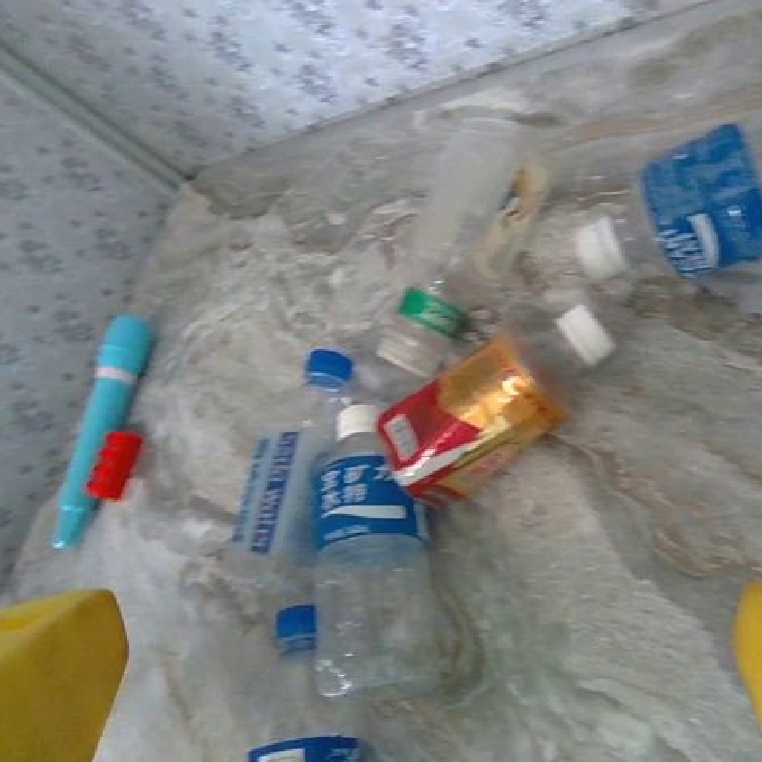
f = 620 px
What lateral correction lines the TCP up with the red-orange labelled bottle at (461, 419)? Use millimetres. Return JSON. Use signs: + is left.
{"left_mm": -18}
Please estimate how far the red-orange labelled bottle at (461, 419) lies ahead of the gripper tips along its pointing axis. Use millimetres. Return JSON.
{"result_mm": 208}
